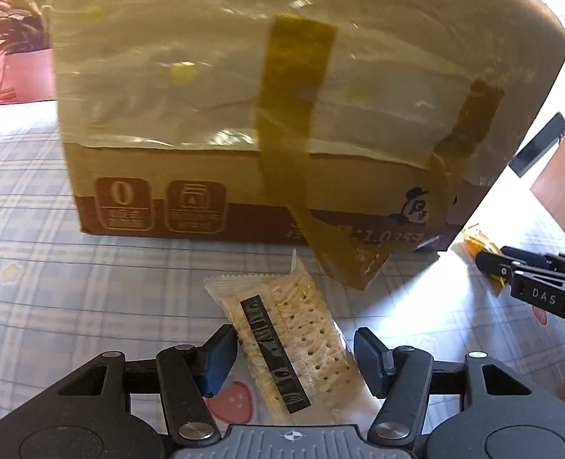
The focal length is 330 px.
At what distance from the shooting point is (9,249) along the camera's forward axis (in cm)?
16.7

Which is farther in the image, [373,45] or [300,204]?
[300,204]

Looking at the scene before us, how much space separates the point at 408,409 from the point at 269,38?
0.136m

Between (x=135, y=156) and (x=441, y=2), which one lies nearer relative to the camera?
(x=441, y=2)

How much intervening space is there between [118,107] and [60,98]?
32 mm

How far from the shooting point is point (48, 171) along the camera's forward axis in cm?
22.3

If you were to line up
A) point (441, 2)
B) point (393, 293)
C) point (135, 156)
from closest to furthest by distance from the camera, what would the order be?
point (441, 2), point (135, 156), point (393, 293)

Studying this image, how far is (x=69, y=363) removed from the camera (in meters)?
0.133

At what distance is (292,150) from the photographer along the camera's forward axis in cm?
16.2

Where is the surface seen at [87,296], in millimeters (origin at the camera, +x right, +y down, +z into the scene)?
(-111, 36, 161)

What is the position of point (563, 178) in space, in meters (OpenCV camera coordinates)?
(0.473, -0.099, 0.406)

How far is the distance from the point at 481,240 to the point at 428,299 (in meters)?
0.110

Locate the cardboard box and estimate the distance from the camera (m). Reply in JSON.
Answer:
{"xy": [256, 109], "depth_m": 0.144}

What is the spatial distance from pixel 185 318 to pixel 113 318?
0.132 ft

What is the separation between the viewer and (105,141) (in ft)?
0.467

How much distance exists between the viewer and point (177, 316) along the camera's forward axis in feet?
0.551

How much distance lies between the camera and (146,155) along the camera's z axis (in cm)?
15.4

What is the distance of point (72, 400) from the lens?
60mm

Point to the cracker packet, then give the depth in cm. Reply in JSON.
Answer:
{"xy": [296, 345], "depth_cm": 13.4}
